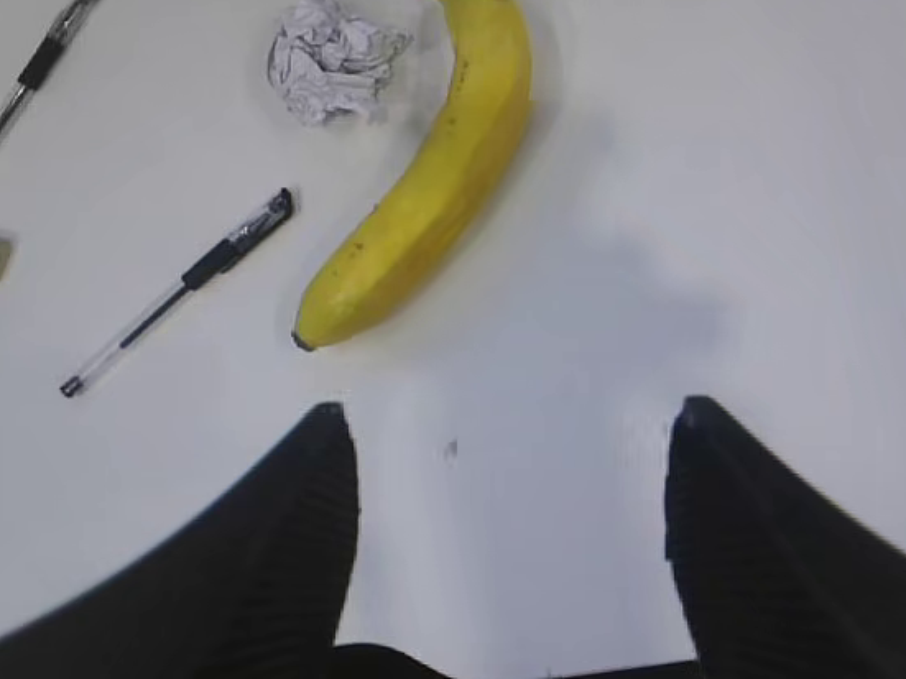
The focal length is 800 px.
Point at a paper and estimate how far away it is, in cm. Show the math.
Position in the image: (332, 58)
Edge pixels: (307, 123), (352, 14)
Size in the image = sqrt((352 - 307)^2 + (123 - 14)^2) = 118 px
True size: about 5.5 cm
Depth = focal length * true size / size in the image = 800 * 5.5 / 118 = 37.3 cm
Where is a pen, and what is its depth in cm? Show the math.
Position in the image: (240, 242)
Edge pixels: (63, 394), (291, 198)
Size in the image = sqrt((291 - 63)^2 + (394 - 198)^2) = 301 px
True size: about 15.2 cm
Depth = focal length * true size / size in the image = 800 * 15.2 / 301 = 40.4 cm
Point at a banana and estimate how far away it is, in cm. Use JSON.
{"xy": [402, 242], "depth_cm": 34.8}
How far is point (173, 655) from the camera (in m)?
0.06
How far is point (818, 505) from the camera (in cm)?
8.7
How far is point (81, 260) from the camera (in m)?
0.43
